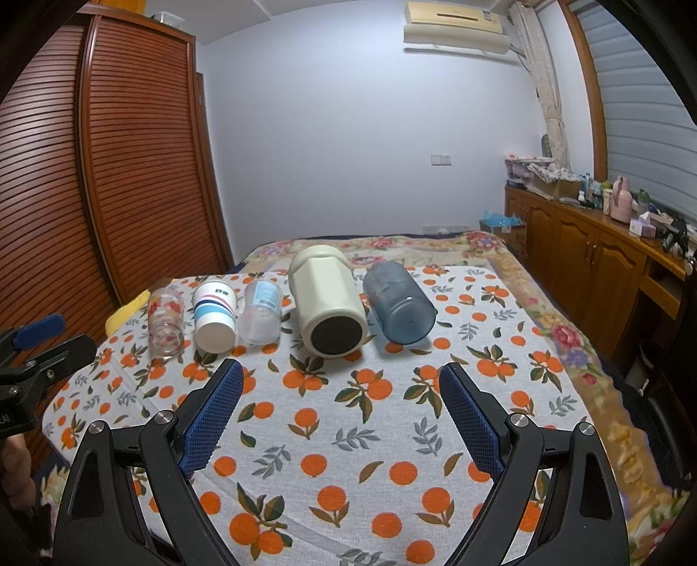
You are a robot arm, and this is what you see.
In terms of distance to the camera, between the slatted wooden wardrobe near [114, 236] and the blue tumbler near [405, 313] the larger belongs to the slatted wooden wardrobe.
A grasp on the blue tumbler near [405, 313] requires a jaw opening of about 6 cm.
